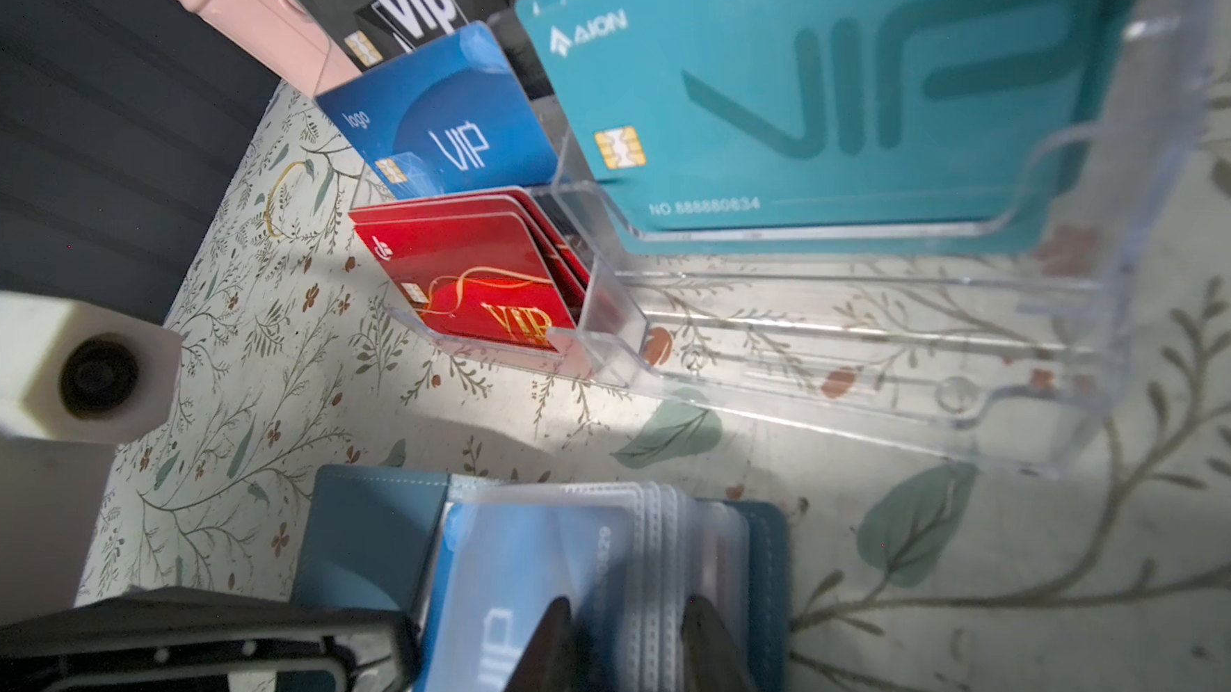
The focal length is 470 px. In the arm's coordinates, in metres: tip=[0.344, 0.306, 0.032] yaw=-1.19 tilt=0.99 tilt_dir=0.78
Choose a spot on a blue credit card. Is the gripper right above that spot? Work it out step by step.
Blue credit card: pixel (437, 117)
Spot straight below the gripper: (627, 625)
Offset right in the picture ≈ -0.039 m
Offset up in the picture ≈ 0.118 m
Picture right, in the arm's axes = (cos(yaw), sin(yaw)) = (cos(-1.19), sin(-1.19)) = (0.372, -0.928)
Picture up, in the arm's axes = (-sin(yaw), cos(yaw)) = (0.928, 0.372)
Move = offset right × picture right + offset up × picture up = -0.039 × (0.372, -0.928) + 0.118 × (0.928, 0.372) = (0.095, 0.080) m
Goal = tip + move = (0.344, 0.306) + (0.095, 0.080) = (0.439, 0.386) m
Distance to move = √(0.095² + 0.080²) = 0.124 m
Lined up (within 0.02 m)? 0.124 ≥ 0.02, so no
